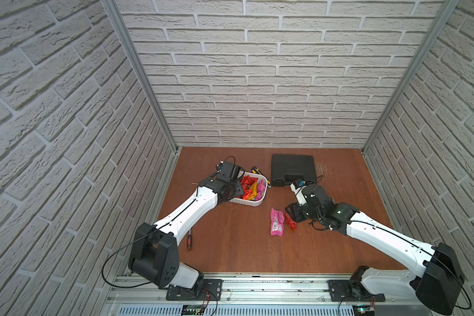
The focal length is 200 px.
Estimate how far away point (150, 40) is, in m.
0.81
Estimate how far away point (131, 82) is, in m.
0.85
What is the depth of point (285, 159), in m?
1.13
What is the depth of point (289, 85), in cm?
96.1
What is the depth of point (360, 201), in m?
1.01
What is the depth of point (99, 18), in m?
0.69
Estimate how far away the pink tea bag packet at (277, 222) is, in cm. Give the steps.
Endpoints: (277, 208), (277, 235)
Physical span ≈ 11.8 cm
Apparent span = 235 - 208 = 27 px
Depth = focal length × physical span / apparent span = 200 × 11.8 / 27 = 87.4 cm
